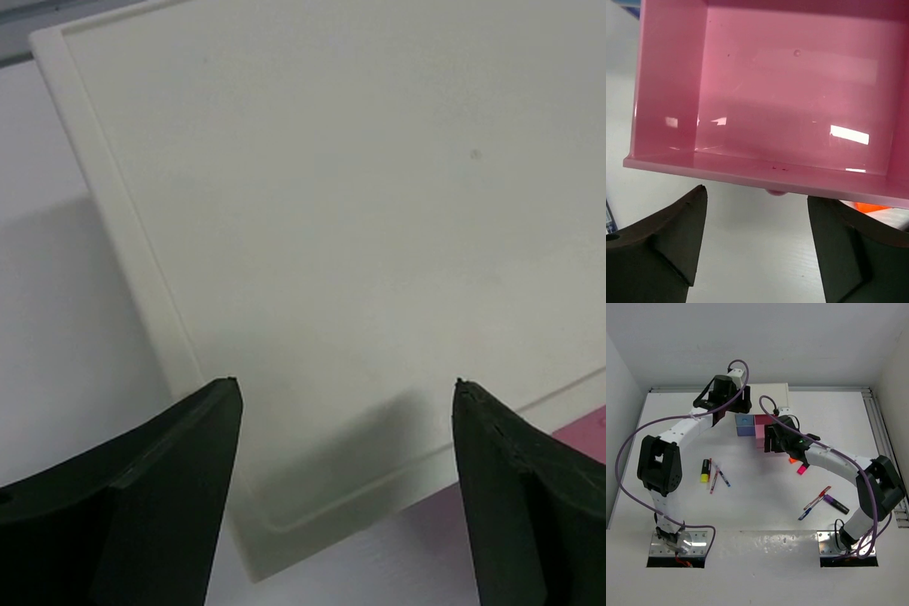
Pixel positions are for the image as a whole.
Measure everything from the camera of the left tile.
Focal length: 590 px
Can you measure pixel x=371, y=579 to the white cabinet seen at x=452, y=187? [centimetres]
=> 22.5
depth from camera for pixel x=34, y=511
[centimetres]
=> 7.0
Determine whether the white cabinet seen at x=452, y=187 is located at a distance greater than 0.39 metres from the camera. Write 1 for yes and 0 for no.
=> 0
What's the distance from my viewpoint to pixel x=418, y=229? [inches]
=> 6.9
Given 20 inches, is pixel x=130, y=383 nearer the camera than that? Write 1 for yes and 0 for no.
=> 1
